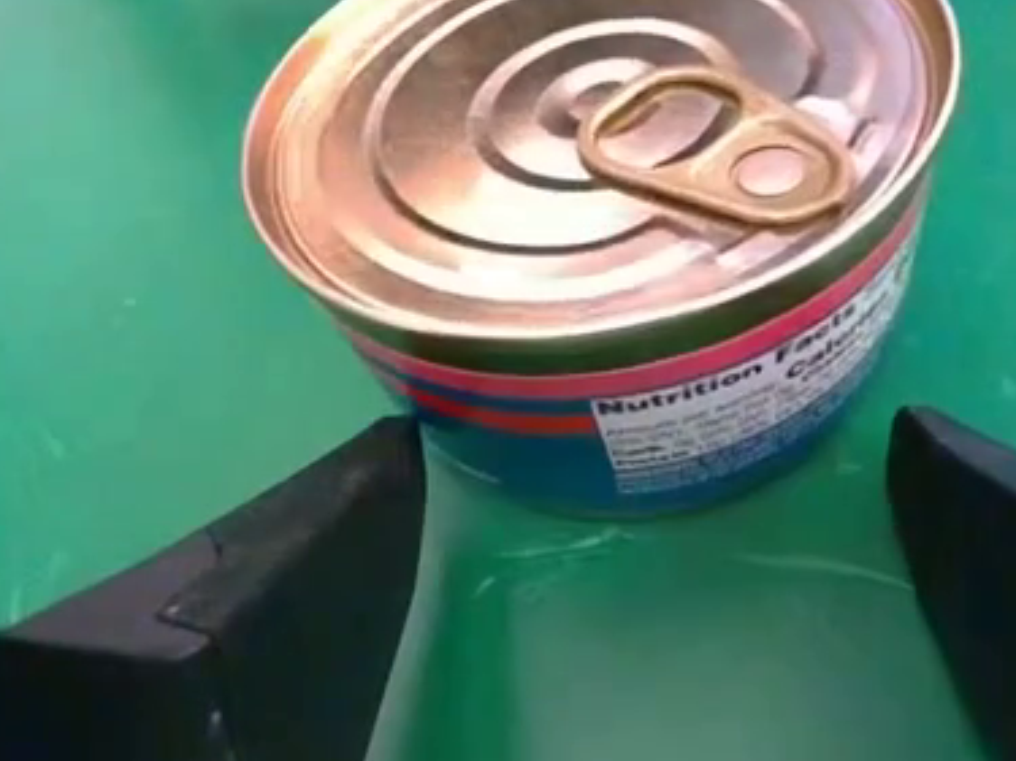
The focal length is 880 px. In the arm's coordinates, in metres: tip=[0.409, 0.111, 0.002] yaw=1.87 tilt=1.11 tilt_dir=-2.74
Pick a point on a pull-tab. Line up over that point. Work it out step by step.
Pull-tab: at (727, 142)
Spot straight below the gripper: (662, 449)
Error right in the picture ≈ 0.012 m
Error up in the picture ≈ 0.014 m
Picture right, in the arm's axes = (cos(yaw), sin(yaw)) = (cos(1.87), sin(1.87)) = (-0.295, 0.956)
Picture up, in the arm's axes = (-sin(yaw), cos(yaw)) = (-0.956, -0.295)
Move = error right · picture right + error up · picture up = 0.012 · (-0.295, 0.956) + 0.014 · (-0.956, -0.295) = (-0.017, 0.007) m
Goal = tip + move = (0.409, 0.111) + (-0.017, 0.007) = (0.392, 0.118) m
Distance to move = √((-0.017)² + 0.007²) = 0.018 m
Lined up already (within 0.02 m)? 0.018 < 0.02, so yes
